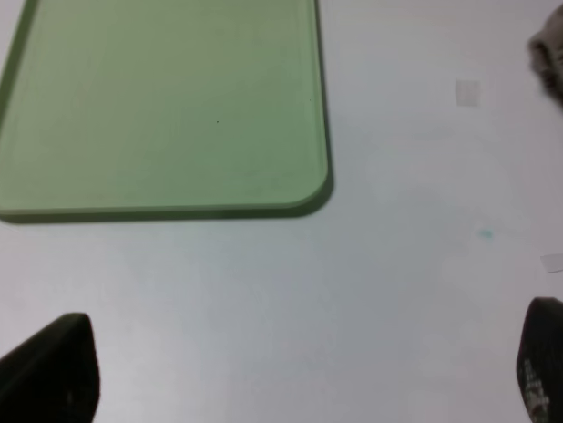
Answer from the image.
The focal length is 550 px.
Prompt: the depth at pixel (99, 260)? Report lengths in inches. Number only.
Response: 15.0

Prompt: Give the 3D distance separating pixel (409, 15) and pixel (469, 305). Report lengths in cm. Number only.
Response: 28.0

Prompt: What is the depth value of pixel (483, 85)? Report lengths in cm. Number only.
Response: 46.5

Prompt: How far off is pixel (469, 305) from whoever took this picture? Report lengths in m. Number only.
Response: 0.365

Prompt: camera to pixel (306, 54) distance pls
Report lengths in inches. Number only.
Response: 18.9

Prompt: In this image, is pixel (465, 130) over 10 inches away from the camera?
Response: Yes.

